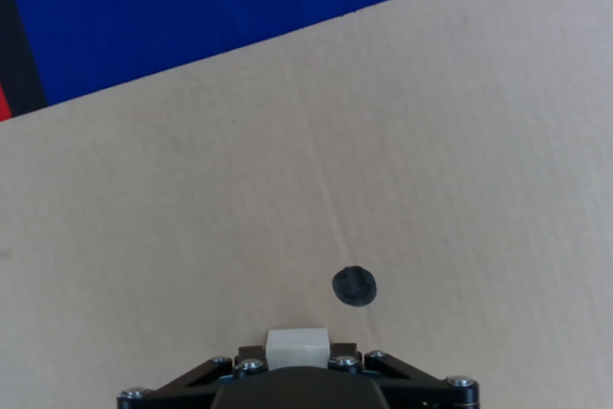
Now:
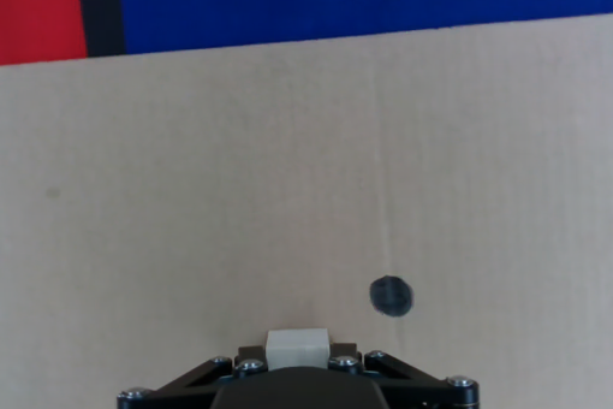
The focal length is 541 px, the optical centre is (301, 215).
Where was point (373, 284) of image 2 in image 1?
[335, 277]
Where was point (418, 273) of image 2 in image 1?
[377, 260]
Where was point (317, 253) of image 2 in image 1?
[274, 259]
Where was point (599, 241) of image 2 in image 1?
[547, 190]
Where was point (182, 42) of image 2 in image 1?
[99, 82]
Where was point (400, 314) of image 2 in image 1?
[366, 302]
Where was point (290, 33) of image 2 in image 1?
[202, 50]
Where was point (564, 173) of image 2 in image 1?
[498, 131]
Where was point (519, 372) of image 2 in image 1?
[496, 335]
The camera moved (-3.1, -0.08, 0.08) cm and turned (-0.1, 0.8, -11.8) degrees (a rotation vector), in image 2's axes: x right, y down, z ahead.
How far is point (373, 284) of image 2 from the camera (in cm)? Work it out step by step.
In image 1: (335, 277)
Lens distortion: small
Corrected for the turn = (335, 277) rotated by (0.1, -0.8, 11.8) degrees = (314, 281)
Shift in x = 314 − 373 = -59 px
Pixels from centre = 314 − 301 = 13 px
Depth = (focal length × move right − pixels from centre × move ahead) / shift = (541 × (-3.1) − 13 × 0.08) / (-59) = (-1677.1 − 1.04) / (-59) = -1678.14 / (-59) = 28.4 cm
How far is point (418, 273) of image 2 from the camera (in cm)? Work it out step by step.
In image 1: (377, 260)
Lens distortion: small
Corrected for the turn = (377, 260) rotated by (0.1, -0.8, 11.8) degrees = (359, 273)
Shift in x = 359 − 418 = -59 px
Pixels from centre = 359 − 301 = 58 px
Depth = (focal length × move right − pixels from centre × move ahead) / shift = (541 × (-3.1) − 58 × 0.08) / (-59) = (-1677.1 − 4.64) / (-59) = -1681.74 / (-59) = 28.5 cm
